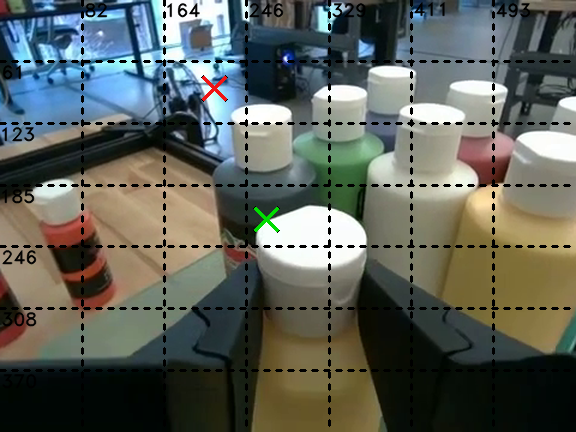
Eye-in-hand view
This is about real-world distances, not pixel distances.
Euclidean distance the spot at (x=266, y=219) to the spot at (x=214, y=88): 371 cm
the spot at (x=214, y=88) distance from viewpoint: 362 cm
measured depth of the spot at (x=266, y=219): 17 cm
